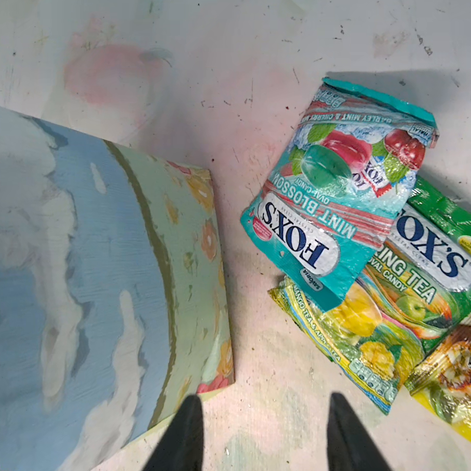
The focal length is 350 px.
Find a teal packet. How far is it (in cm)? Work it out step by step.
Location: (318, 220)
Edges: (282, 155), (393, 222)
Size in the image = √((393 − 282)² + (222 − 155)²) = 130 px
True size ≈ 11.1 cm
Distance from the camera = focal length × true size / size in the image = 350 × 11.1 / 130 = 29.9 cm
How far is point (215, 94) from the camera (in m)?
0.388
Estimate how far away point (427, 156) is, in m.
0.300
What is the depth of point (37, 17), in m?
0.526
